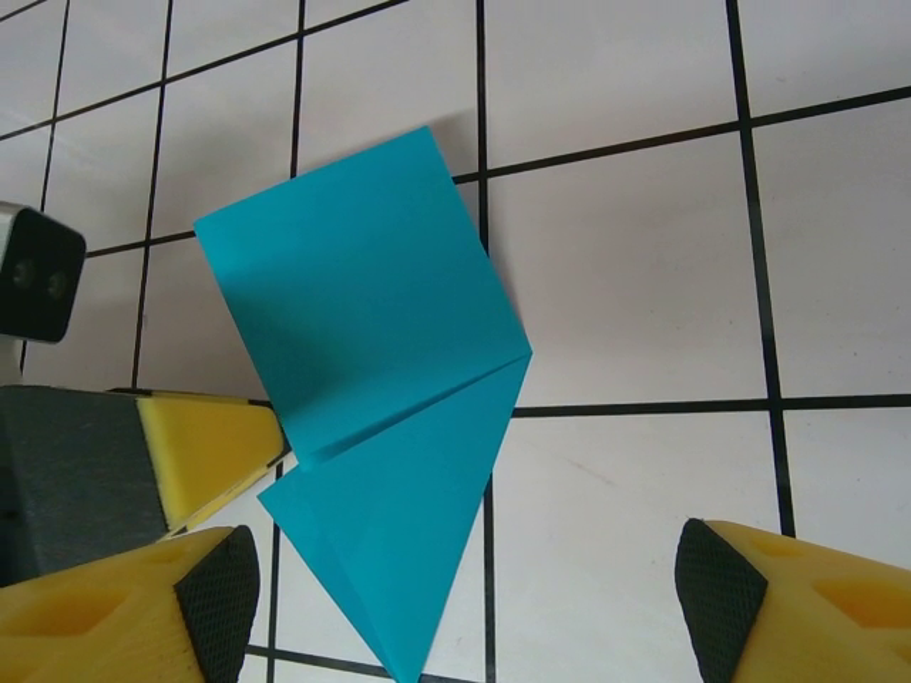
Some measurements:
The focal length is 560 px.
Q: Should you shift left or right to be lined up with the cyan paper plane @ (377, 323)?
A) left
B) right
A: A) left
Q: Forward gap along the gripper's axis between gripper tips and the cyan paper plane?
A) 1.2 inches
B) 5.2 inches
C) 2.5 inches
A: B) 5.2 inches
